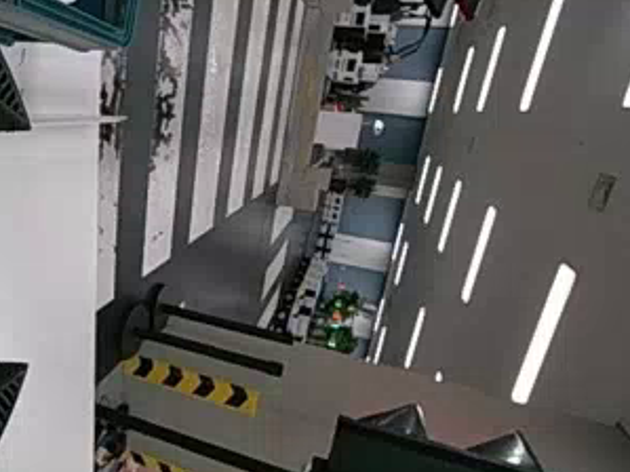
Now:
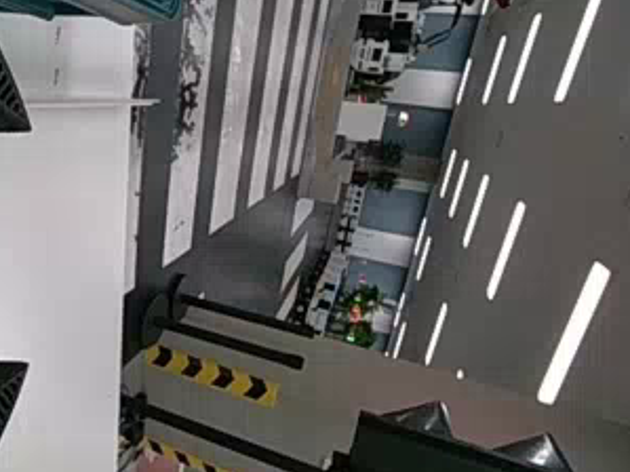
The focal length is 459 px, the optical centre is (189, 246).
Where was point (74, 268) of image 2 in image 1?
[44, 283]
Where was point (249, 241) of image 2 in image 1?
[229, 249]
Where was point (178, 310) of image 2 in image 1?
[159, 320]
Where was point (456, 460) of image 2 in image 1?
[431, 461]
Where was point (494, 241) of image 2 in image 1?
[467, 245]
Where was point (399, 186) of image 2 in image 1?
[376, 193]
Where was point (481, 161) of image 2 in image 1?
[454, 167]
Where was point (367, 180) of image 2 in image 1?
[346, 187]
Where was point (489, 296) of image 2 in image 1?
[465, 299]
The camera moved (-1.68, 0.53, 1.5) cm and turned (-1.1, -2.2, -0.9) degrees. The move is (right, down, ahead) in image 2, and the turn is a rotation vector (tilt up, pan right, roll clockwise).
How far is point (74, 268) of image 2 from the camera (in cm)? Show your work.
Match in image 1: (44, 283)
Lens distortion: small
With the camera's turn undone = (44, 283) rotated by (1.1, 2.2, 0.9) degrees = (63, 272)
Parallax in x = 63 - 74 = -11 px
Pixels from centre = 63 - 189 = -126 px
Depth = (focal length * move right - pixels from centre * move ahead) / parallax = (459 * (-1.68) - (-126) * 1.5) / (-11) = (-771.12 - (-189)) / (-11) = -582.12 / (-11) = 52.9 cm
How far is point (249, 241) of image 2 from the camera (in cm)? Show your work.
Match in image 1: (229, 249)
Lens distortion: small
With the camera's turn undone = (229, 249) rotated by (1.1, 2.2, 0.9) degrees = (247, 241)
Parallax in x = 247 - 249 = -2 px, too small to triangulate
Depth by eye ~ 452.7 cm
